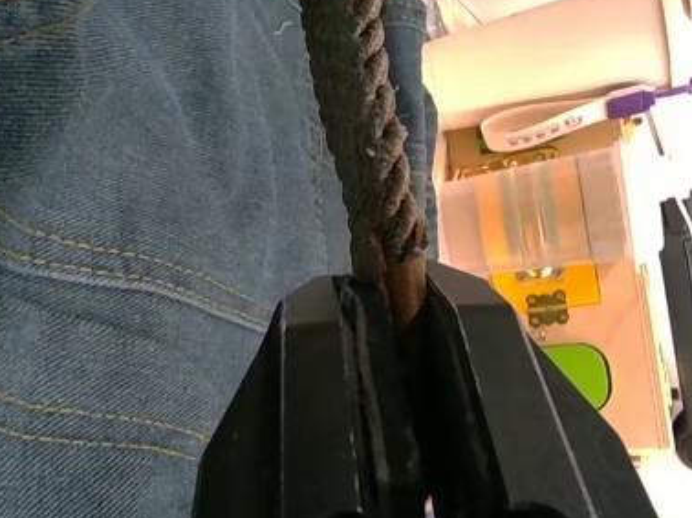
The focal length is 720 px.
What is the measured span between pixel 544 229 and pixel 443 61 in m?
0.137

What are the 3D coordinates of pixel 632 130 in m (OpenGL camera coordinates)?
(0.208, 0.094, -0.526)

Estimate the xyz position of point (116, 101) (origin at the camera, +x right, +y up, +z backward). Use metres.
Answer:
(-0.057, 0.039, -0.175)

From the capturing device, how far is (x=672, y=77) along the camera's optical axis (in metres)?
0.449

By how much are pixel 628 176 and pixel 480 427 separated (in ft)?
1.308

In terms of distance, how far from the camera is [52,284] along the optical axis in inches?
5.79

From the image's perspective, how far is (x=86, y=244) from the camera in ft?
0.516

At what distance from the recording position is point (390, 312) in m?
0.081

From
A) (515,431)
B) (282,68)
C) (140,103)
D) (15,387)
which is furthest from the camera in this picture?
(282,68)

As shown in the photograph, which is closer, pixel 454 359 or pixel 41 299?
pixel 454 359

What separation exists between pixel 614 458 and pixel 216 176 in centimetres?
17.2

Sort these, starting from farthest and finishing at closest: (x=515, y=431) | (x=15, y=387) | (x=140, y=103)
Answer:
(x=140, y=103) > (x=15, y=387) > (x=515, y=431)

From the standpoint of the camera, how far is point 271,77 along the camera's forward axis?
0.267 metres

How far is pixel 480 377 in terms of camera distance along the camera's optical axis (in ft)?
0.220

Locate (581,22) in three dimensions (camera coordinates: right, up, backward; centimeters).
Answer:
(14.9, 15.0, -45.8)

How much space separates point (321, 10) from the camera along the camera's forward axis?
8.2 cm

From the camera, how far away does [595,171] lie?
0.437 m

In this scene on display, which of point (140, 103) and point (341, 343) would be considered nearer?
point (341, 343)

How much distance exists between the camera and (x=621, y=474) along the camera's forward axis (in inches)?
2.43

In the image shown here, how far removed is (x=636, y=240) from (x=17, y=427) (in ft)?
1.236

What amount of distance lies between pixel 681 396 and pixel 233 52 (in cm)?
39.1

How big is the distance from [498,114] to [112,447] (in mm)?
394

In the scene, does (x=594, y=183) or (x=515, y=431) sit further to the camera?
(x=594, y=183)
